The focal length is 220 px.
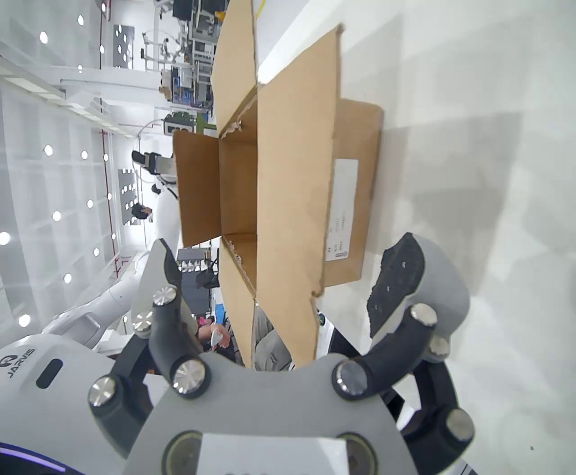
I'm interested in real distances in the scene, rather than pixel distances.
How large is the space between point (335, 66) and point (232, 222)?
0.444 metres

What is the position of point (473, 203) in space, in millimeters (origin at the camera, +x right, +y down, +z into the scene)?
(168, -23, 179)

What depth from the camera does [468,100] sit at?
173 millimetres

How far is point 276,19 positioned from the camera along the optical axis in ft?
7.484

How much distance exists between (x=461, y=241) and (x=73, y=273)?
6827mm

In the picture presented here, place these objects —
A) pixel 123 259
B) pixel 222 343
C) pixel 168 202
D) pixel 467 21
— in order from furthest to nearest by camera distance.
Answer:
1. pixel 123 259
2. pixel 222 343
3. pixel 168 202
4. pixel 467 21

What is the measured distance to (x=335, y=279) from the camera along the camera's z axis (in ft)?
0.974

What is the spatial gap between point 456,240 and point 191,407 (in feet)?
0.778

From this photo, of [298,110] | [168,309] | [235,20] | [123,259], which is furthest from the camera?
[123,259]

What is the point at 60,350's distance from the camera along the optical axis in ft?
1.354

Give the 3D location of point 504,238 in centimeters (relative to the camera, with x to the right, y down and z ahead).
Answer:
(17.7, 0.7, 15.8)

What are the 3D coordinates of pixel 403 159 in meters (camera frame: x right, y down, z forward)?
(0.140, -0.080, 0.241)

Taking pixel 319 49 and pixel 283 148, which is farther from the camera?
pixel 283 148

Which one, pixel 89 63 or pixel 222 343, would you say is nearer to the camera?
pixel 222 343

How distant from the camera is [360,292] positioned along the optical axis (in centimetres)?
32.5

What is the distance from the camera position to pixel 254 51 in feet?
0.627

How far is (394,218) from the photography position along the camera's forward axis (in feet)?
0.847

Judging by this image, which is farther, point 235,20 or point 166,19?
point 166,19

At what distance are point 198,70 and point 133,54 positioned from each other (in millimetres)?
1980

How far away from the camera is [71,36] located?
416.7cm

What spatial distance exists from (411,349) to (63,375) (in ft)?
1.995

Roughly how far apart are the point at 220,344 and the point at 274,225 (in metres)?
1.126

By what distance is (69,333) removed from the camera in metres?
0.530
